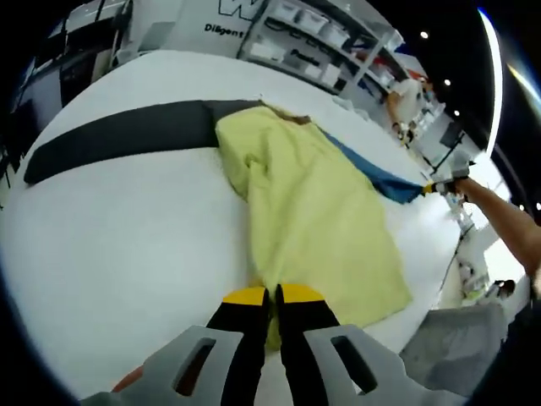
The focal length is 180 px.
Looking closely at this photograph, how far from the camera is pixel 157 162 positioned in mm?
165

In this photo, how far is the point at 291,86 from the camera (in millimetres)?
649

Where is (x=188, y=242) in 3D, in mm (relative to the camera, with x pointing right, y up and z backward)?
(-71, -33, -133)

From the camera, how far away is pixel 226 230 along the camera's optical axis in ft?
0.51

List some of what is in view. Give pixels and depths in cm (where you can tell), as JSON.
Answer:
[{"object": "white table", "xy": [127, 245], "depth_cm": 10.5}, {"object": "black template strip", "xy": [118, 135]}]

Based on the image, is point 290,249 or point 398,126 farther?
point 398,126

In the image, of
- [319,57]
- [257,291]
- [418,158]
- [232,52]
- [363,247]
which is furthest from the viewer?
[319,57]

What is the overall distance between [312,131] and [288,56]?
2.58 m

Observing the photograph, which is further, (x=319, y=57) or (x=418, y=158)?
(x=319, y=57)

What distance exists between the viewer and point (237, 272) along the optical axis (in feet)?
0.45

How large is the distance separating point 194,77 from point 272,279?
0.50 meters

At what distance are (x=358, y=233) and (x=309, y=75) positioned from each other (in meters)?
2.36

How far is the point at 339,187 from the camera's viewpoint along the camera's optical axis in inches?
9.80

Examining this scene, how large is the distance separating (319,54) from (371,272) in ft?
10.03

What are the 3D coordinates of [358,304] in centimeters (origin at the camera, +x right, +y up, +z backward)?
(8.2, -9.9, -14.1)

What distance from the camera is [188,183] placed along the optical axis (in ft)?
0.55

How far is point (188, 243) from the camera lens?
5.23 inches

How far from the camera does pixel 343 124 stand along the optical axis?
1.888 feet
